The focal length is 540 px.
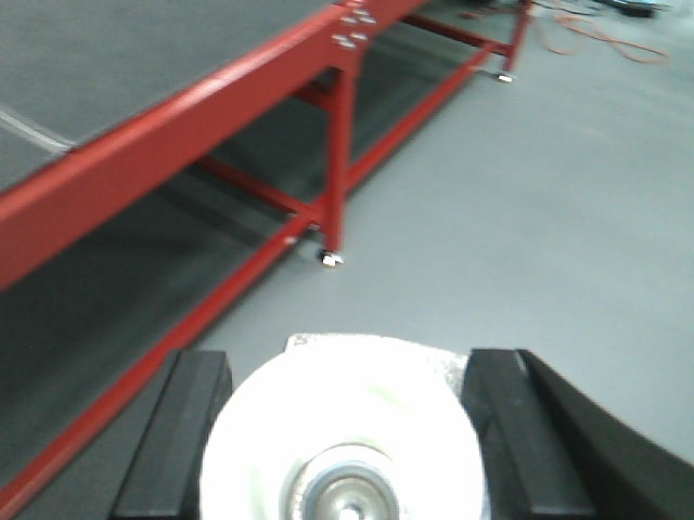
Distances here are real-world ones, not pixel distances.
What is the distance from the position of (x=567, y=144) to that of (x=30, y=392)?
187.5 cm

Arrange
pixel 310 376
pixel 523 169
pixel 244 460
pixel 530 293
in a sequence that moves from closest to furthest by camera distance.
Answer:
pixel 244 460 < pixel 310 376 < pixel 530 293 < pixel 523 169

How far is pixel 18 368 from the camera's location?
1.310m

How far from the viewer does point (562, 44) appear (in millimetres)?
2537

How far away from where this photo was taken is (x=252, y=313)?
1.445m

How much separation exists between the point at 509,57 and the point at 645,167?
719mm

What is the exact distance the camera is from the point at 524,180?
6.134ft

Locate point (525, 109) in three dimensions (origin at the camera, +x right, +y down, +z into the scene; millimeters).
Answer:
(715, -529, 2158)

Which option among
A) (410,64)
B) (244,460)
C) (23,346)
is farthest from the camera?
(410,64)

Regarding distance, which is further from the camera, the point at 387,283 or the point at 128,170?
the point at 387,283

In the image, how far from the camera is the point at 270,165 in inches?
73.20

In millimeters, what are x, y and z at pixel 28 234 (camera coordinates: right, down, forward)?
(-397, -9, 678)

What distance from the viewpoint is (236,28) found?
94.2 centimetres

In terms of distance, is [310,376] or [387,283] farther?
[387,283]

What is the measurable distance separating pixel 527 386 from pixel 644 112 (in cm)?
244.1

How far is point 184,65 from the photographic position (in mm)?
850

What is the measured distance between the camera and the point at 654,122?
7.030ft

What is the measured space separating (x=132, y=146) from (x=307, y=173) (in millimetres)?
1104

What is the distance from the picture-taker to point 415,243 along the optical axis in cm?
164.8

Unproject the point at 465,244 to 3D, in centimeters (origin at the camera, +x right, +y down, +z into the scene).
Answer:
(36.7, 0.7, 165.5)

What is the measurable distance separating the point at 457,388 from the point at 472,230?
1.512m

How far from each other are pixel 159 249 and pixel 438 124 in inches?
44.41

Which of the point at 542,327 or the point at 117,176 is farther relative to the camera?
the point at 542,327
